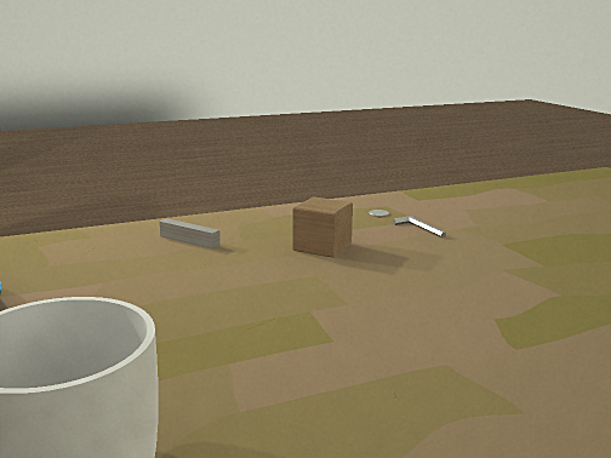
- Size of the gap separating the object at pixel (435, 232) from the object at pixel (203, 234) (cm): 18 centimeters
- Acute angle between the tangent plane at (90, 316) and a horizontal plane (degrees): 90 degrees
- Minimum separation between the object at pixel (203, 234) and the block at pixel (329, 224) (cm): 7 centimeters
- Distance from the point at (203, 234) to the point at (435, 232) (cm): 22 centimeters
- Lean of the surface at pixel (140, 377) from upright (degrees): 0 degrees
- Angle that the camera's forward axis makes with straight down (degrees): 71 degrees
